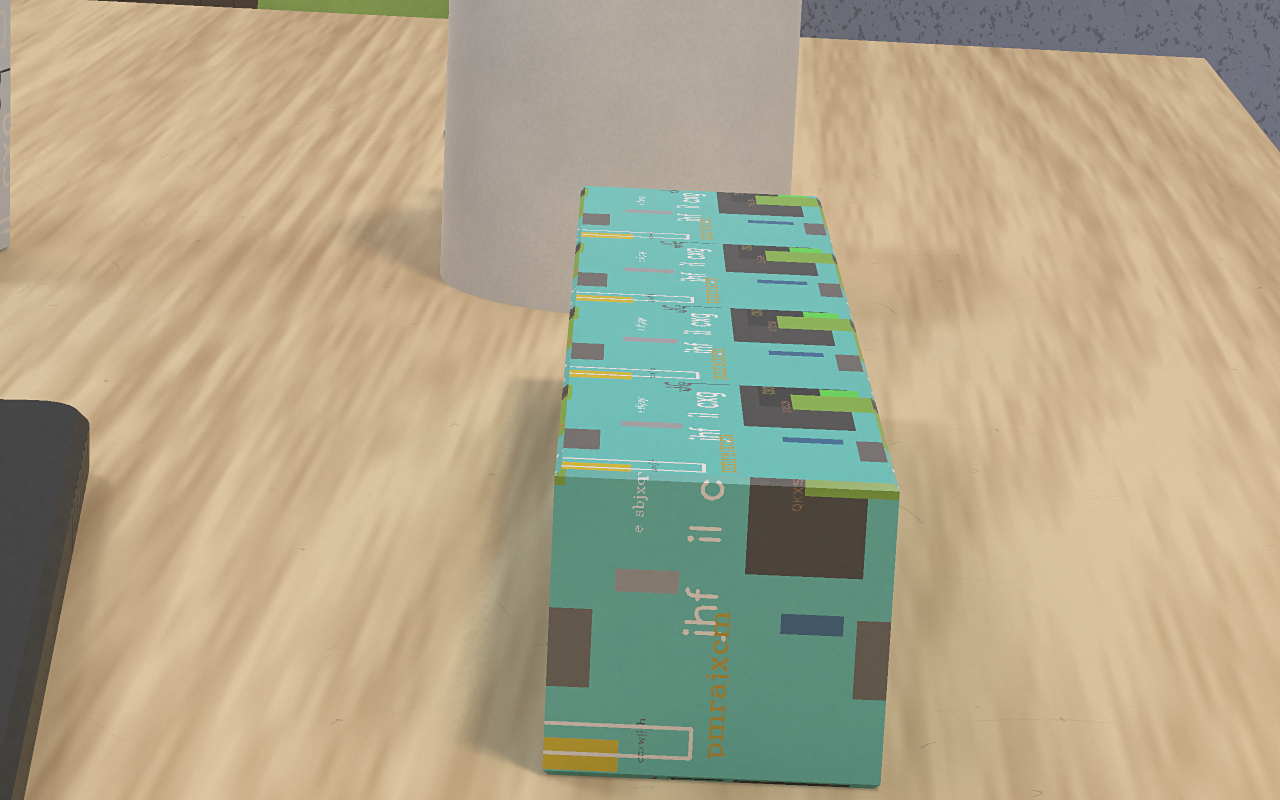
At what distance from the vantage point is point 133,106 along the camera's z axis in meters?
0.958

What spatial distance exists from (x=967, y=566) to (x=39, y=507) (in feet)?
0.479

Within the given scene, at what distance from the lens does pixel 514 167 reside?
2.379 ft

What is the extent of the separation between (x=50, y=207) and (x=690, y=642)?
397 millimetres

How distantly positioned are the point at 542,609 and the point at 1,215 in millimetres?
273

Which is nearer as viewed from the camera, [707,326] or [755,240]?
[707,326]

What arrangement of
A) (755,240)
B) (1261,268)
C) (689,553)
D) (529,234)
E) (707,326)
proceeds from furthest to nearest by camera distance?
(1261,268) > (529,234) > (755,240) > (707,326) > (689,553)

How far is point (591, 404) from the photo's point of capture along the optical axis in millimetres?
479

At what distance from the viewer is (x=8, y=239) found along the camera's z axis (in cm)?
76.2

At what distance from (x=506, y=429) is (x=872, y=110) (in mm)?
402

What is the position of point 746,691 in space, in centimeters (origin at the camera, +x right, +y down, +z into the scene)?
(1.4, 3.7, 45.1)

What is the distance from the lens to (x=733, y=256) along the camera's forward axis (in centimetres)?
58.3

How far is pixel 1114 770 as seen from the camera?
0.466 m

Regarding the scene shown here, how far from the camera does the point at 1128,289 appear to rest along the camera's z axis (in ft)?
2.551

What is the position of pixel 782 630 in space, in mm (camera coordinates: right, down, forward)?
(18, 29, 449)

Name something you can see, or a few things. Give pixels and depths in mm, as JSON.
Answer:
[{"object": "box", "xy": [717, 502], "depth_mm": 445}]

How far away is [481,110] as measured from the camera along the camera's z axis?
0.729 metres

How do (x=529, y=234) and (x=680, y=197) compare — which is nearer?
(x=680, y=197)
